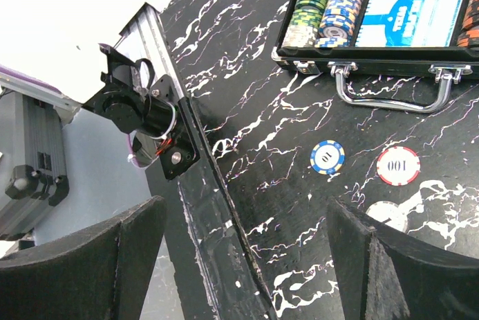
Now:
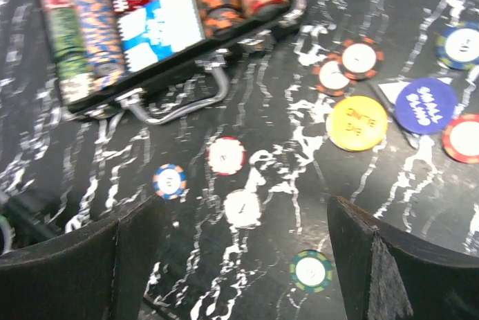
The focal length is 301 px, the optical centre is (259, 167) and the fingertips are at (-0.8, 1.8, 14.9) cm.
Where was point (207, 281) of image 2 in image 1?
[308, 262]
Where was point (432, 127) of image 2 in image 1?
out of view
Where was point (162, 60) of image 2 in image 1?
[392, 48]
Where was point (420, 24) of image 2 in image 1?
out of view
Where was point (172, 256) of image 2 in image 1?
[289, 221]
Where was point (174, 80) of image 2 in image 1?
[387, 71]
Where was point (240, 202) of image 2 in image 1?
[386, 215]
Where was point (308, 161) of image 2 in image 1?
out of view
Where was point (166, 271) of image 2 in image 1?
[276, 230]
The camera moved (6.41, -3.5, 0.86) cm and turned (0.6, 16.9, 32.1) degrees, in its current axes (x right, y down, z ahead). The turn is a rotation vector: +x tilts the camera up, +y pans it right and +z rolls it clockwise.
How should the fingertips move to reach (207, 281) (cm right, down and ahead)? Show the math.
In image 1: (308, 262)
Lens distortion: small
Without the rotation = (308, 262) rotated by (-0.6, -16.9, -32.1) degrees = (266, 247)
Disparity in x = 266 - 207 = 59 px
Pixels from centre = 266 - 259 = 7 px
Depth = (focal length * move right - pixels from centre * move ahead) / disparity = (301 * 6.41 - 7 * 0.86) / 59 = (1929.41 - 6.02) / 59 = 1923.39 / 59 = 32.6 cm
Right of the camera = (x - centre x) * depth / focal length = (207 - 259) * 32.6 / 301 = -5.6 cm
Down from the camera = (y - centre y) * depth / focal length = (281 - 167) * 32.6 / 301 = 12.3 cm
From the fingertips = (right, down, depth) - fingertips = (-5.6, 12.3, 32.6) - (-0.8, 1.8, 14.9) = (-4.8, 10.5, 17.7) cm
Between the fingers? no
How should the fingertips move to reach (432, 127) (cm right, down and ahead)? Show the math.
In image 1: out of view, so can't triangulate
Depth ≈ 24.7 cm
Right of the camera = (x - centre x) * depth / focal length = (432 - 259) * 24.7 / 301 = 14.2 cm
Down from the camera = (y - centre y) * depth / focal length = (127 - 167) * 24.7 / 301 = -3.3 cm
From the fingertips = (right, down, depth) - fingertips = (14.2, -3.3, 24.7) - (-0.8, 1.8, 14.9) = (15.0, -5.1, 9.8) cm
Between the fingers? no
